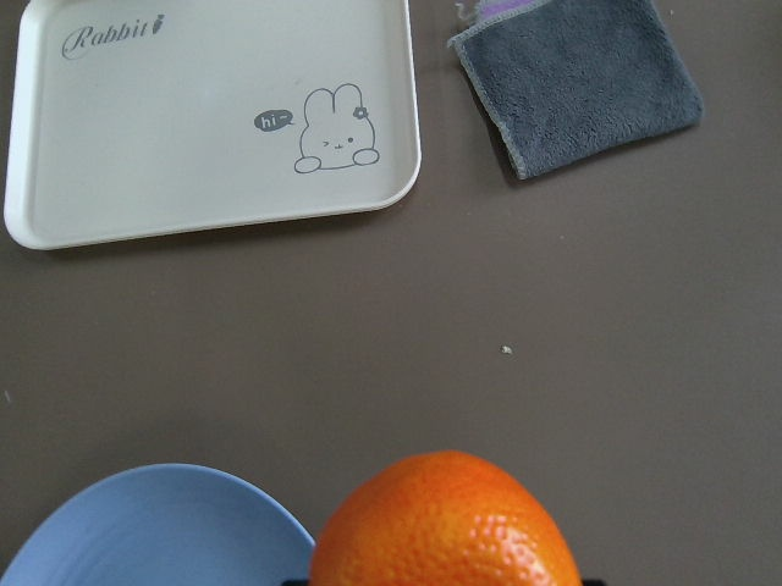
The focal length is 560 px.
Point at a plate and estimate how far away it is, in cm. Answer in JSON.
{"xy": [161, 524], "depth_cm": 35.6}
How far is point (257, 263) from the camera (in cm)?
38.8
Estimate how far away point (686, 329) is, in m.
0.336
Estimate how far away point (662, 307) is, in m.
0.341
